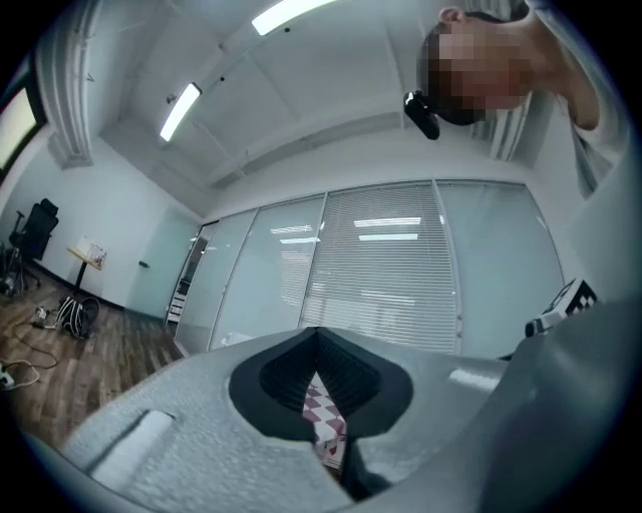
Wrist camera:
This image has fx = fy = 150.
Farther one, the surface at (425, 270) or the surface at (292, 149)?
the surface at (292, 149)
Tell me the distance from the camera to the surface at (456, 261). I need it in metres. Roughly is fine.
0.9 meters
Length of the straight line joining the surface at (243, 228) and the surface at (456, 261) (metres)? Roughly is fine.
2.5 meters
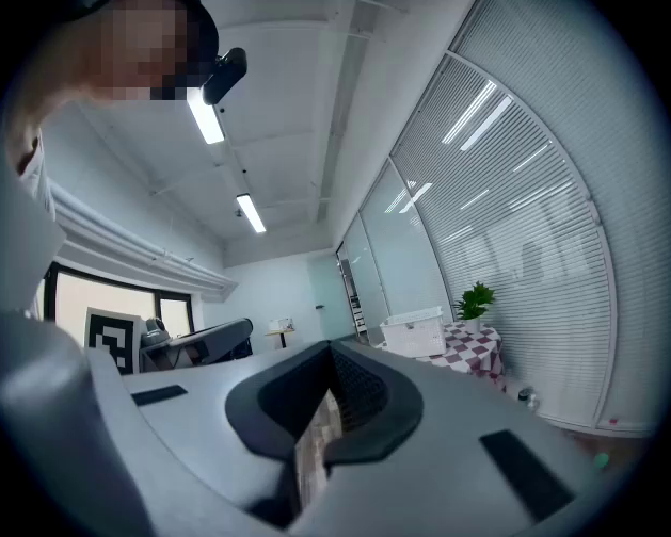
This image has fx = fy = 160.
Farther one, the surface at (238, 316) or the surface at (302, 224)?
the surface at (302, 224)
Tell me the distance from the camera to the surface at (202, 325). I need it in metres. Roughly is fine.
2.7 meters
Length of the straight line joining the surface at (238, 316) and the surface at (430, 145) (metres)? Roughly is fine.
4.9 meters
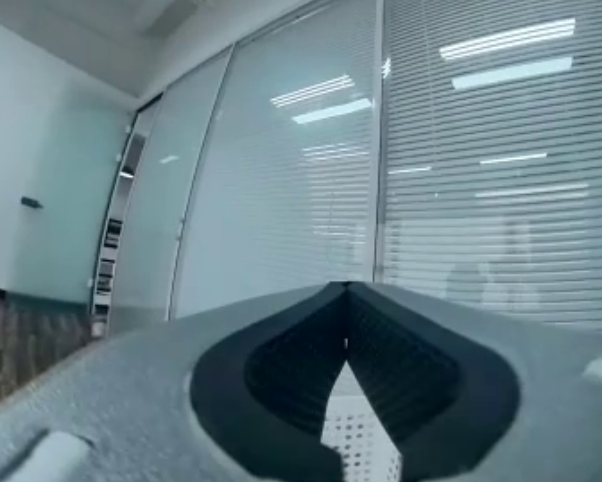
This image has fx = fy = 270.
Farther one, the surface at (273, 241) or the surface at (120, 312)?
the surface at (120, 312)
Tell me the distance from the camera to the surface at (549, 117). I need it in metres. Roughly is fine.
0.5 meters
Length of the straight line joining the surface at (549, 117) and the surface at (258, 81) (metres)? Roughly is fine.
1.3 meters
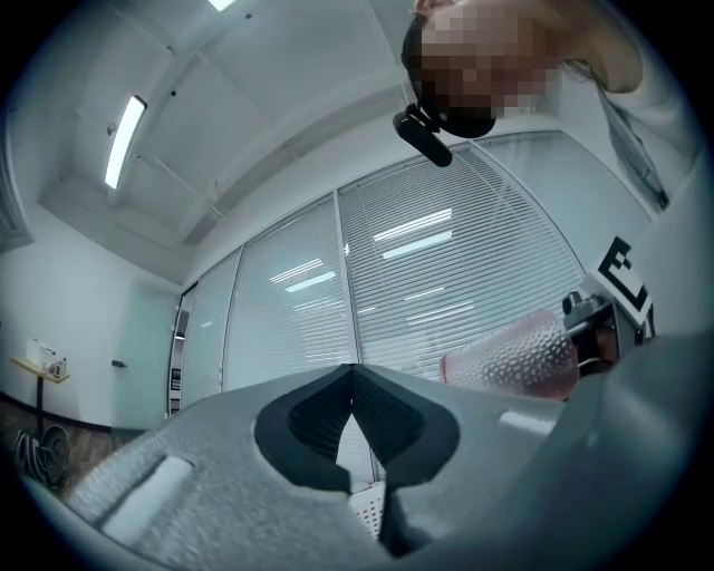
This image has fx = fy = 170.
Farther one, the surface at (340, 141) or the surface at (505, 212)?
the surface at (340, 141)
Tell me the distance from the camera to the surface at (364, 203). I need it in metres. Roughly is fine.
1.1 meters
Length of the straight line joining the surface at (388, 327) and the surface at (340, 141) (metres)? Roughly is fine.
2.2 meters
